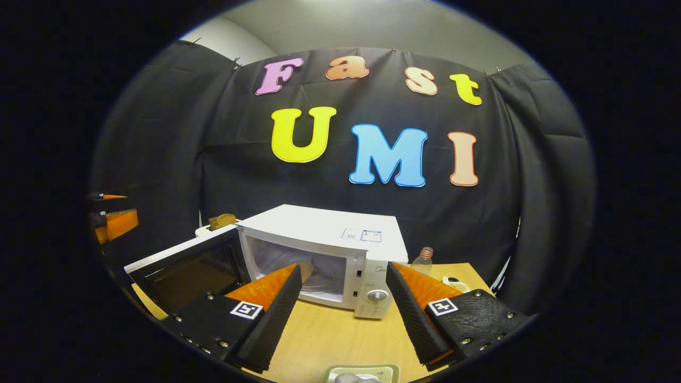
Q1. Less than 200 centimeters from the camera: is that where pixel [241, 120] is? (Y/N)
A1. Y

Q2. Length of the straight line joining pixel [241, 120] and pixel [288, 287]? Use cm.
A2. 99.6 centimeters

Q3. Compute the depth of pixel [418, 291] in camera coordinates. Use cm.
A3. 8.5 centimeters

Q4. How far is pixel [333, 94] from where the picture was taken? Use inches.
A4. 28.1 inches

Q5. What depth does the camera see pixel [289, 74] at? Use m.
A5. 0.730 meters

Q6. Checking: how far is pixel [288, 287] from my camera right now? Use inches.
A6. 3.9 inches

